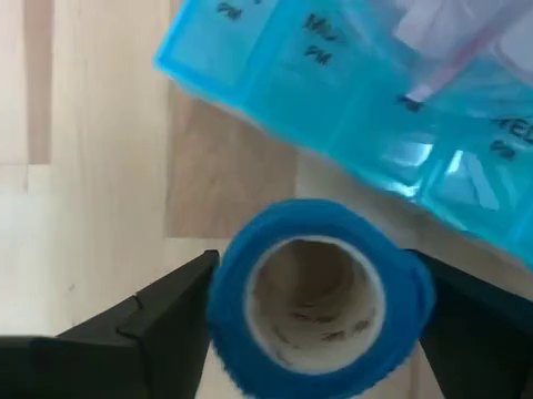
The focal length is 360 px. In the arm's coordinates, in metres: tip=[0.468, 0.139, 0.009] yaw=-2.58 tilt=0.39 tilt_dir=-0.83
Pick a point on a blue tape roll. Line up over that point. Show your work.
Blue tape roll: at (308, 294)
Spot straight below the gripper: (310, 256)
Gap right in the picture ≈ -0.001 m
Gap up in the picture ≈ -0.013 m
Picture right, in the arm's axes = (cos(yaw), sin(yaw)) = (cos(-2.58), sin(-2.58)) = (-0.846, -0.533)
Picture up, in the arm's axes = (-sin(yaw), cos(yaw)) = (0.533, -0.846)
Move = gap right * picture right + gap up * picture up = -0.001 * (-0.846, -0.533) + (-0.013) * (0.533, -0.846) = (-0.006, 0.012) m
New position = tip + move = (0.468, 0.139) + (-0.006, 0.012) = (0.462, 0.151) m
Length of the move = sqrt((-0.006)^2 + 0.012^2) = 0.013 m
Lined up already (within 0.02 m)? 0.013 < 0.02, so yes
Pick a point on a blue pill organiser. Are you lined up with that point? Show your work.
Blue pill organiser: at (442, 132)
Spot straight below the gripper: (310, 256)
Gap right in the picture ≈ 0.034 m
Gap up in the picture ≈ 0.037 m
Picture right, in the arm's axes = (cos(yaw), sin(yaw)) = (cos(-2.58), sin(-2.58)) = (-0.846, -0.533)
Picture up, in the arm's axes = (-sin(yaw), cos(yaw)) = (0.533, -0.846)
Move = gap right * picture right + gap up * picture up = 0.034 * (-0.846, -0.533) + 0.037 * (0.533, -0.846) = (-0.009, -0.049) m
New position = tip + move = (0.468, 0.139) + (-0.009, -0.049) = (0.459, 0.090) m
Length of the move = sqrt((-0.009)^2 + (-0.049)^2) = 0.050 m
Lined up (within 0.02 m)? 0.050 >= 0.02, so no
